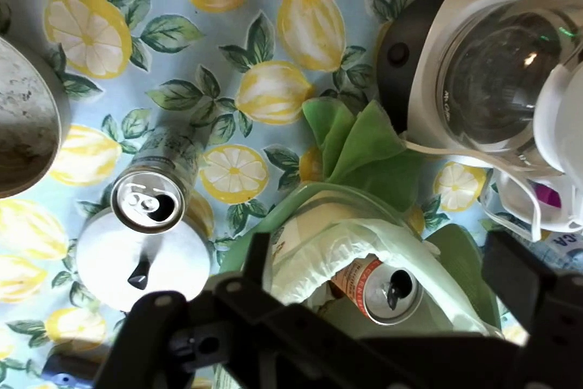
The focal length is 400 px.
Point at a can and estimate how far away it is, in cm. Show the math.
Pixel: (153, 185)
Endpoints: (127, 168), (192, 187)
Span in pixels = sqrt((192 - 127)**2 + (187 - 168)**2) = 68 px
Actual span ~ 5.1 cm
Depth = focal length * actual span / span in pixels = 400 * 5.1 / 68 = 30.0 cm
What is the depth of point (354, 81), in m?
0.44
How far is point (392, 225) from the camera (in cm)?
28.3
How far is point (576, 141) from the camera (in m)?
0.24
